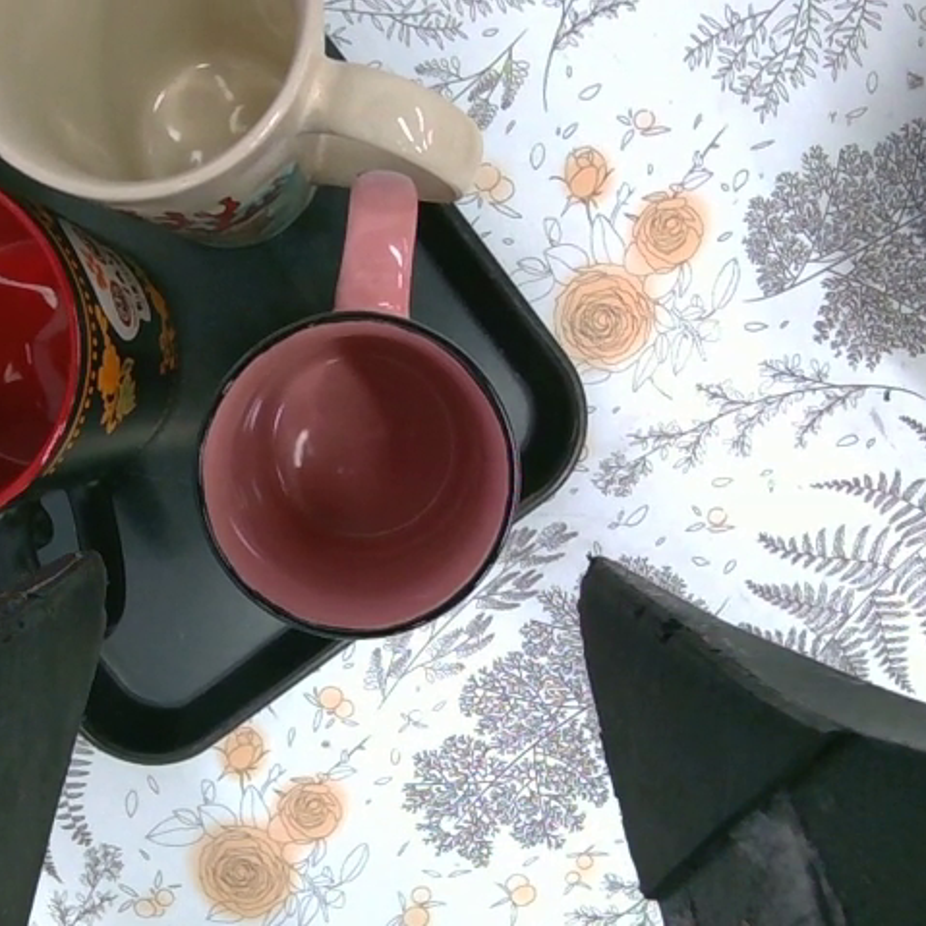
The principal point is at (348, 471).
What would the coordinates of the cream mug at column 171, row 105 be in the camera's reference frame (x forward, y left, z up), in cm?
[31.6, 6.8, 14.0]
